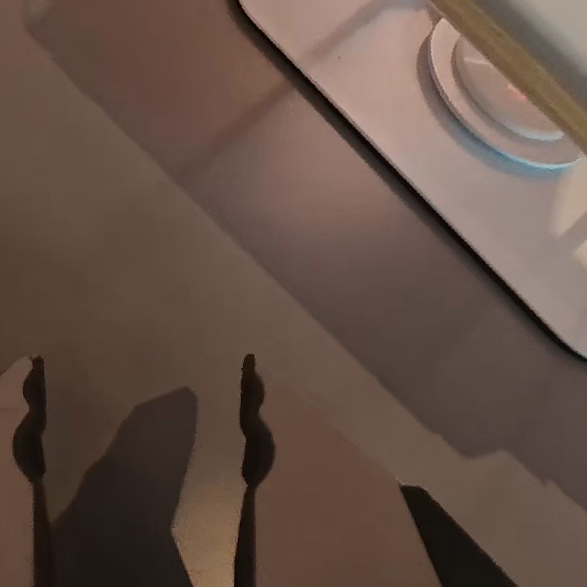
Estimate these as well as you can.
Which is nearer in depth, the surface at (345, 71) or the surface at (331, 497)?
the surface at (331, 497)
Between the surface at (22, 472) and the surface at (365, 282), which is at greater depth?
the surface at (365, 282)
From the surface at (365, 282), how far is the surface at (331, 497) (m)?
0.139 m
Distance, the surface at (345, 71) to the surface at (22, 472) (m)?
0.225 m
